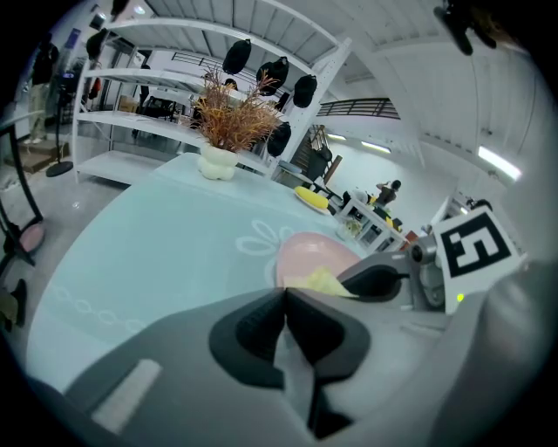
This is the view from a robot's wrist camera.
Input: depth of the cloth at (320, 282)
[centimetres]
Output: Approximately 13.7 centimetres.
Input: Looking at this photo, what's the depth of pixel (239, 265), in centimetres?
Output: It's roughly 16.0 centimetres from the lens.
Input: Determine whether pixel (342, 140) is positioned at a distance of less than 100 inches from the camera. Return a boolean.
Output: false
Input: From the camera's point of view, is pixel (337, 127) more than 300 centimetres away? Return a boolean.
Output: true
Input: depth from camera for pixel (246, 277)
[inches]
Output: Maybe 5.9 inches.
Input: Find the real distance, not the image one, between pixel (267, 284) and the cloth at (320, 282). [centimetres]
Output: Looks like 6.6 centimetres.
